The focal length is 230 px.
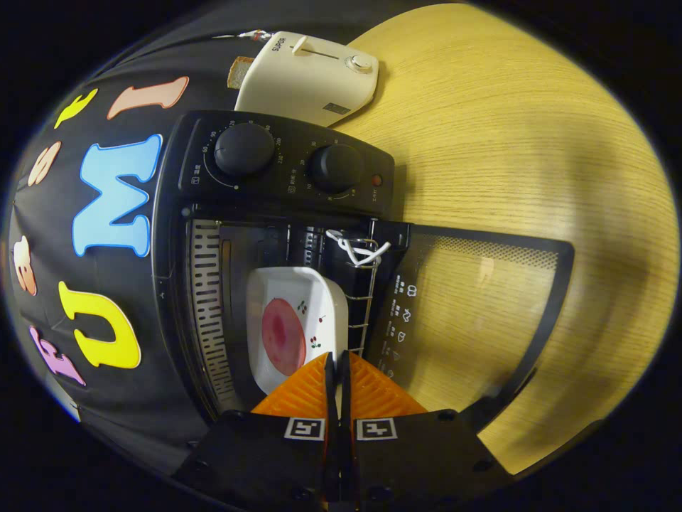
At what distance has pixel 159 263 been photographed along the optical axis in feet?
0.34

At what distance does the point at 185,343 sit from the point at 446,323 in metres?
0.19

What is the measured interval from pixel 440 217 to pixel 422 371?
15.0 centimetres

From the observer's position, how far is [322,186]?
0.493 feet

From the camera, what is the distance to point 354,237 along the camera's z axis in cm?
17.0

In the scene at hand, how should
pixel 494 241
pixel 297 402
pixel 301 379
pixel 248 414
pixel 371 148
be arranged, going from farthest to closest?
pixel 371 148 > pixel 494 241 > pixel 301 379 > pixel 297 402 > pixel 248 414

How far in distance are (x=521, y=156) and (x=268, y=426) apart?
210 millimetres

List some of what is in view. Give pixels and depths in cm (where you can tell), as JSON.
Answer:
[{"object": "worktop", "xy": [521, 129]}, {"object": "door", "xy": [486, 313], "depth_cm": 13.2}, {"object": "toaster oven", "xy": [280, 213], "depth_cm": 14.9}]

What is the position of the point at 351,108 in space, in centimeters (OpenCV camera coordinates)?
(1.2, -20.6, 22.9)

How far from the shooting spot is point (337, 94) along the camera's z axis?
20.2cm

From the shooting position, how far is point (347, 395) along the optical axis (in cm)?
8.7

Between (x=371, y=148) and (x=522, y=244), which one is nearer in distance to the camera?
(x=522, y=244)

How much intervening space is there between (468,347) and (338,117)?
0.32 meters

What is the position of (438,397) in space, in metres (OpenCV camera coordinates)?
(0.085, 0.140, 0.154)

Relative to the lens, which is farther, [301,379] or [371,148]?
[371,148]

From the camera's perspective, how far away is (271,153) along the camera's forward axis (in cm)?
12.0

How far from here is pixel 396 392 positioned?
0.09m

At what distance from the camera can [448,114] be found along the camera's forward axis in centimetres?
14.7
